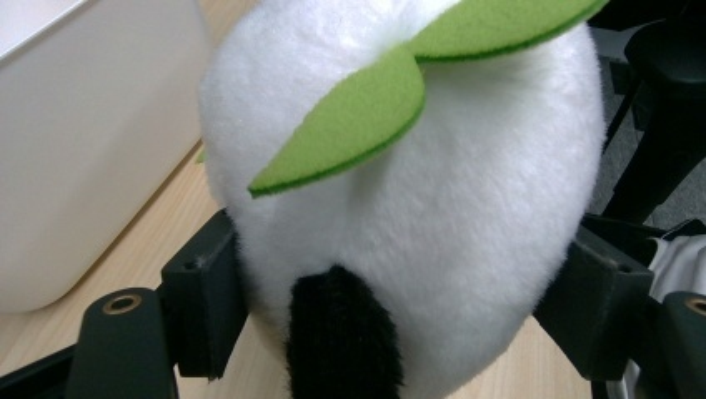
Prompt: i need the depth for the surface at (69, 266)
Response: Around 241 millimetres

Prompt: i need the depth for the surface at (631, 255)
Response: Around 398 millimetres

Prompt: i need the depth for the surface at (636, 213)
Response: Around 502 millimetres

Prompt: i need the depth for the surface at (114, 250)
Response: Around 274 millimetres

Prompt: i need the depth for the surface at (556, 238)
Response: Around 68 millimetres

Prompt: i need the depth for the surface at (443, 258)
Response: Around 65 millimetres

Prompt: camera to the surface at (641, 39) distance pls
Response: Around 337 millimetres

